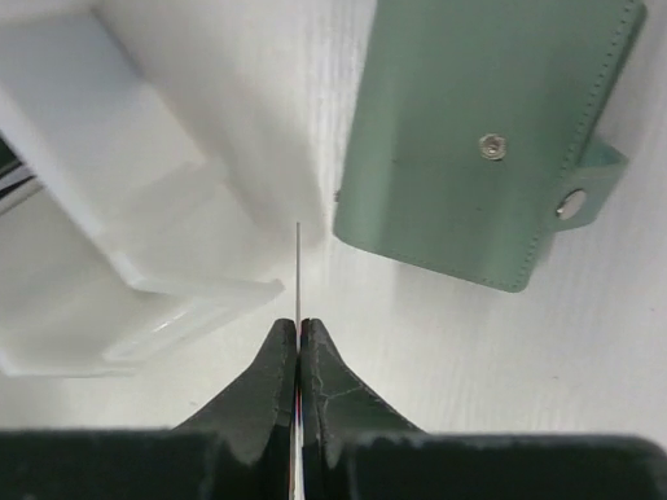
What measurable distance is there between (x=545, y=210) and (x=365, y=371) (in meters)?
0.12

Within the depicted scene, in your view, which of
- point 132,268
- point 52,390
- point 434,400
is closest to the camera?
point 132,268

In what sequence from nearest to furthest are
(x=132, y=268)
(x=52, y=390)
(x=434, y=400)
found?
(x=132, y=268), (x=434, y=400), (x=52, y=390)

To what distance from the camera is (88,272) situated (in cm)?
29.1

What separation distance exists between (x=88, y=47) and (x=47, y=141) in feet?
0.21

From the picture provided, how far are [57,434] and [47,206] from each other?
0.947ft

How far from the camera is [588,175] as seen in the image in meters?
0.19

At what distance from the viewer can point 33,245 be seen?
0.891ft

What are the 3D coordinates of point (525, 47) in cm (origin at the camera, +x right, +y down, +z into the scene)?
(5.7, -6.0, 17.1)

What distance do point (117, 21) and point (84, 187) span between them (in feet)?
0.31

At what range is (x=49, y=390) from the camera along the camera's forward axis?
0.39 metres

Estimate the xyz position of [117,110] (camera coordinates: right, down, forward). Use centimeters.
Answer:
(-8.4, -5.4, 21.4)

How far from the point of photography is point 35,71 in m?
0.19

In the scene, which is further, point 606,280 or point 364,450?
point 606,280

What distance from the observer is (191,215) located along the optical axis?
0.22m

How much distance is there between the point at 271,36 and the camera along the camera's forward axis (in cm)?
21.3

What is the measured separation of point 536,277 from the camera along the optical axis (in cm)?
22.1

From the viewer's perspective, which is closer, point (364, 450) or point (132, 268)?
point (364, 450)

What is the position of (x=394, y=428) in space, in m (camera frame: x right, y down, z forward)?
(0.008, 0.025, 0.078)

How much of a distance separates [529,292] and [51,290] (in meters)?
0.22

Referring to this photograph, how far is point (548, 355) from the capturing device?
0.771ft

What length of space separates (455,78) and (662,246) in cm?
9.4

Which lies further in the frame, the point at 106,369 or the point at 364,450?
the point at 106,369
